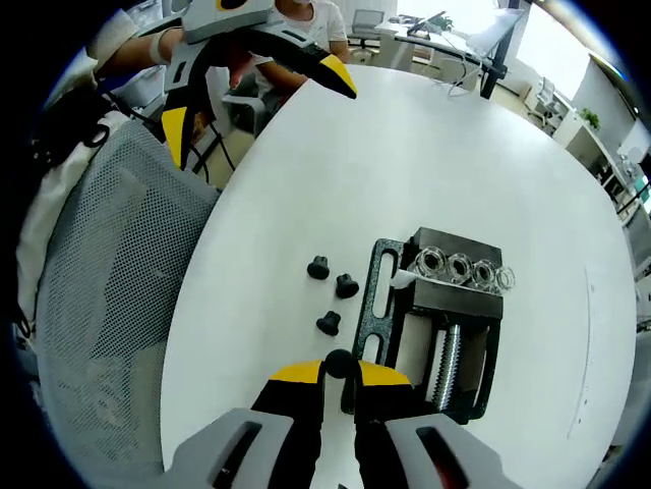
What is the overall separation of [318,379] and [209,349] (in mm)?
139

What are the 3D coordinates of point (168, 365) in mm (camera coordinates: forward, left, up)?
(155, 175, -113)

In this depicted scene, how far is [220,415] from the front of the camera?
139 mm

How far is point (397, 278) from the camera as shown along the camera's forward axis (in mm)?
143

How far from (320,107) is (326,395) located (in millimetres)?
383

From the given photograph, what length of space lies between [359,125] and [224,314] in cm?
29.1

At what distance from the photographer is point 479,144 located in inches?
10.15

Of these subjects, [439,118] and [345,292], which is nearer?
[345,292]

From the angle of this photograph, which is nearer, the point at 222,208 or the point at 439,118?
the point at 222,208

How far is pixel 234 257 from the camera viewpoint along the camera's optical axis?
0.643 ft

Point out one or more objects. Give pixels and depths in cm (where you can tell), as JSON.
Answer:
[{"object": "vise", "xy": [452, 299], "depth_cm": 13.1}, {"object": "table", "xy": [407, 154], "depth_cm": 24.1}, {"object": "clamped glass vial", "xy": [456, 269]}]

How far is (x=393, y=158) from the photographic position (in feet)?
0.781

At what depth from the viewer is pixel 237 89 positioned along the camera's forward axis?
696 mm

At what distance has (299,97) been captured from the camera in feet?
1.015

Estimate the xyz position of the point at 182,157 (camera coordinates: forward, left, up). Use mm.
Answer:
(108, 104, 68)

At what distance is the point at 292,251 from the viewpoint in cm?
19.6

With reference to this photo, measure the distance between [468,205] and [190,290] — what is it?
12.57 inches

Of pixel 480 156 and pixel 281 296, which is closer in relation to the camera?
pixel 281 296
